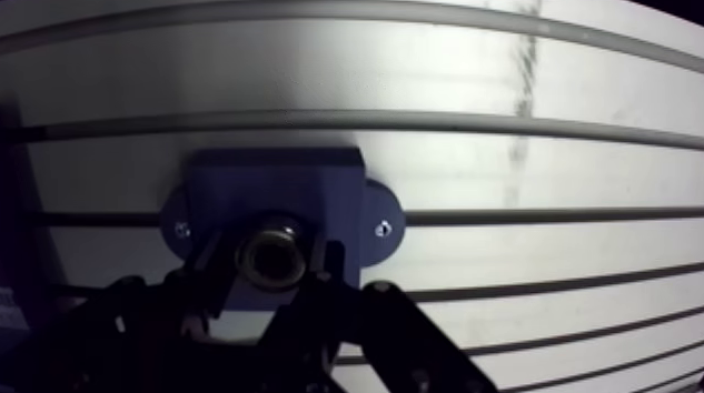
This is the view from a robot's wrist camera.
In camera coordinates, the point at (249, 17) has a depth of 170 mm.
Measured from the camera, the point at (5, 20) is 148 mm away.
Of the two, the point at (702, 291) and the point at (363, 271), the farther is the point at (702, 291).
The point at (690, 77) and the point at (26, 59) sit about 367 mm from each other.
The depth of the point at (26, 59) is 159 mm.
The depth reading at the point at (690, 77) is 189 mm.
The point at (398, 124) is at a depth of 197 mm.
